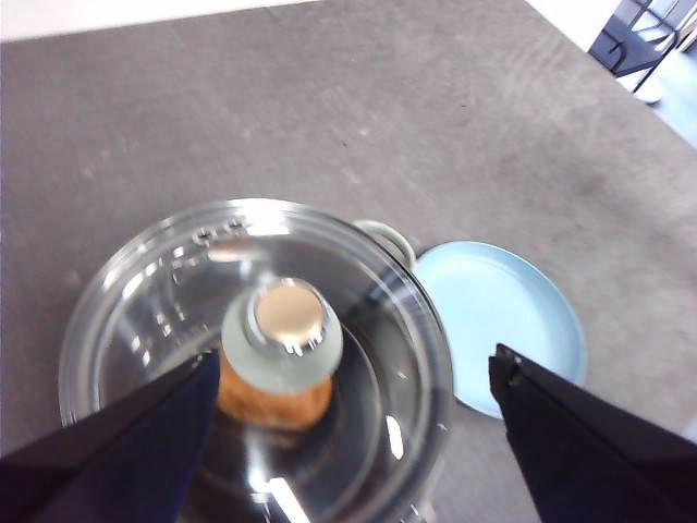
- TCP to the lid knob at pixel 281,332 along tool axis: 0.126 meters
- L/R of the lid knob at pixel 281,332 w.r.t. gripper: left
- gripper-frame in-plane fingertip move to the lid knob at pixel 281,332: left by 0.041 meters / down by 0.060 meters
